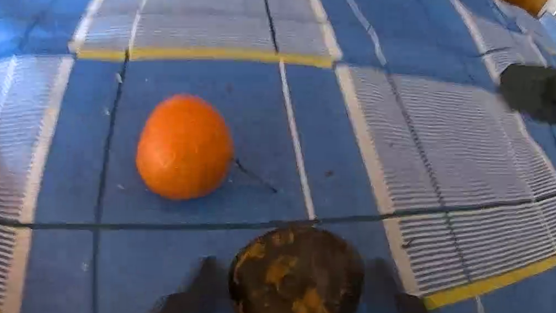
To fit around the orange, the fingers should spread 3.7 cm.
